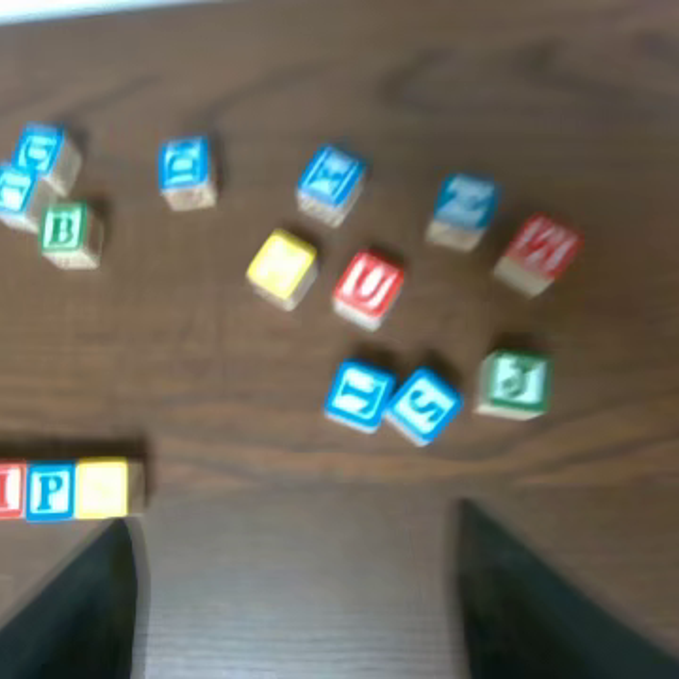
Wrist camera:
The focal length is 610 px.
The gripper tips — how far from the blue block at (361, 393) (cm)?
It measures 24.6 centimetres.

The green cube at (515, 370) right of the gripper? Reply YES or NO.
YES.

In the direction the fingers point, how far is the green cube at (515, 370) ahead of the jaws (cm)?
Around 22.0 centimetres forward.

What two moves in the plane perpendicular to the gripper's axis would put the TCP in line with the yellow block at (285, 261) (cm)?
Go 0.3 centimetres right and 3.8 centimetres down.

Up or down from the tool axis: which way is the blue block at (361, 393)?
Go down.

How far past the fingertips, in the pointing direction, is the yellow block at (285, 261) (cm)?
The yellow block at (285, 261) is 27.4 centimetres ahead.

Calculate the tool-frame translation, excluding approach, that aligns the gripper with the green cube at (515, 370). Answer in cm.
Move 12.7 centimetres right and 8.2 centimetres down.

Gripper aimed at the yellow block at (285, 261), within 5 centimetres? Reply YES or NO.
YES.

